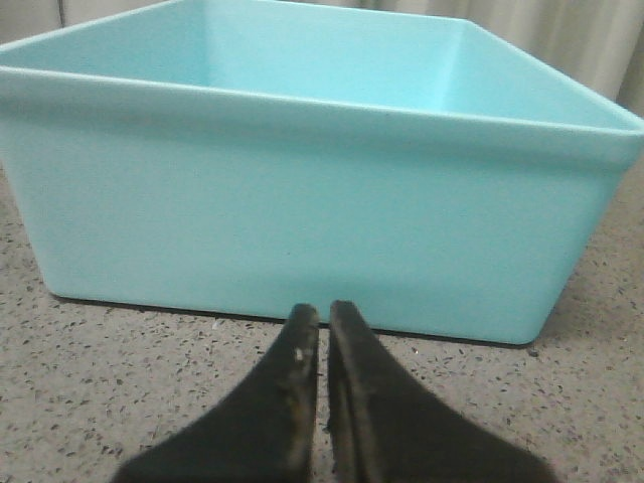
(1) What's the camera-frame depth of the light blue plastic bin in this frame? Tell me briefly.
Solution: Approximately 17.6cm.
